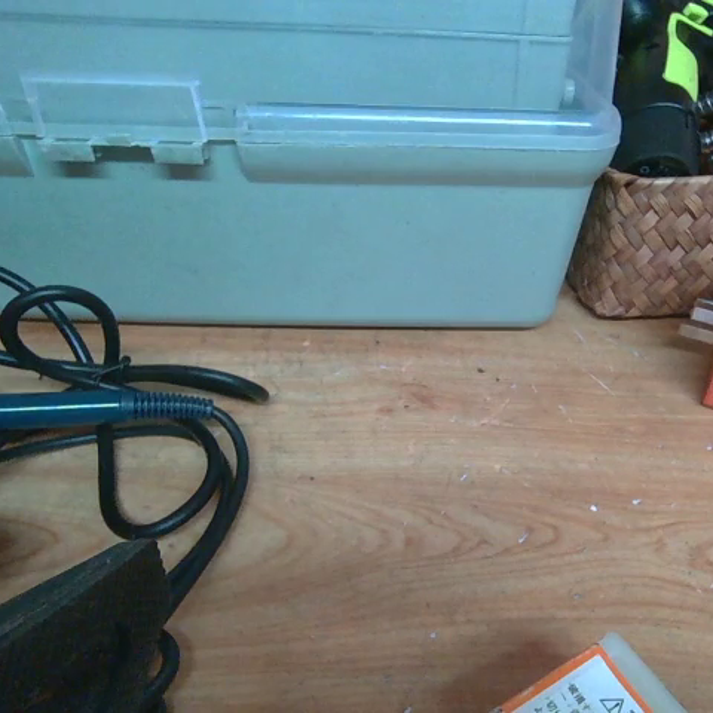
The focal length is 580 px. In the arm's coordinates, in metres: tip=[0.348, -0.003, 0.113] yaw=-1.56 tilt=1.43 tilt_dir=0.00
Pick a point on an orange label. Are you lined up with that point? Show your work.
Orange label: pixel (587, 684)
Going straight down, the gripper lands: below the picture
Gap right in the picture ≈ 0.037 m
Gap up in the picture ≈ 0.014 m
Picture right, in the arm's axes = (cos(yaw), sin(yaw)) = (cos(-1.56), sin(-1.56)) = (0.011, -1.000)
Picture up, in the arm's axes = (-sin(yaw), cos(yaw)) = (1.000, 0.011)
Move = gap right · picture right + gap up · picture up = 0.037 · (0.011, -1.000) + 0.014 · (1.000, 0.011) = (0.014, -0.037) m
Goal = tip + move = (0.348, -0.003) + (0.014, -0.037) = (0.362, -0.040) m
Distance to move = √(0.014² + (-0.037)²) = 0.040 m
Lined up (within 0.02 m)? 0.040 ≥ 0.02, so no
